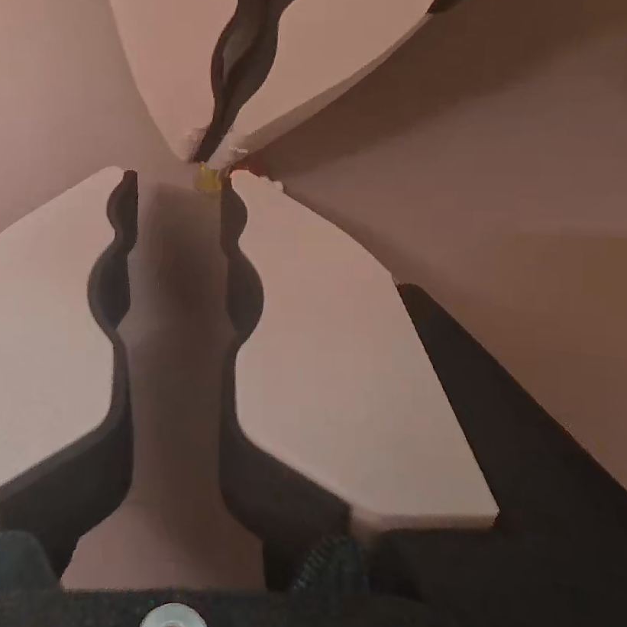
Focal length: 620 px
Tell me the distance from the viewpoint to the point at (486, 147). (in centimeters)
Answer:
16.1 cm
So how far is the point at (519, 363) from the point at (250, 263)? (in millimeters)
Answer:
99 mm
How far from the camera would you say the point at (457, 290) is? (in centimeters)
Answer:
16.7 cm
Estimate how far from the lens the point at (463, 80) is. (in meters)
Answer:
0.157 m
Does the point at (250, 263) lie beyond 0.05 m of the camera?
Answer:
Yes
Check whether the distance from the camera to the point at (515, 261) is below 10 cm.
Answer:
No
